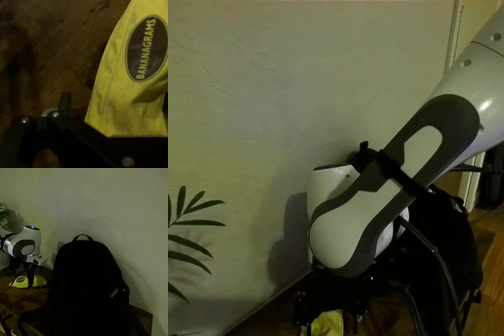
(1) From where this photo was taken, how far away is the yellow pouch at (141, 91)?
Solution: Roughly 14.4 cm
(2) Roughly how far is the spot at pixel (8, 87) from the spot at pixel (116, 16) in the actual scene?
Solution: Roughly 13.4 cm
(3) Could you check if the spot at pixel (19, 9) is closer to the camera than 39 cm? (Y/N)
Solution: Y
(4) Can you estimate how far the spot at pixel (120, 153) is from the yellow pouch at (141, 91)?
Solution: Roughly 8.3 cm
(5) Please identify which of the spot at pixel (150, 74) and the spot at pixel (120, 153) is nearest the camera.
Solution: The spot at pixel (120, 153)
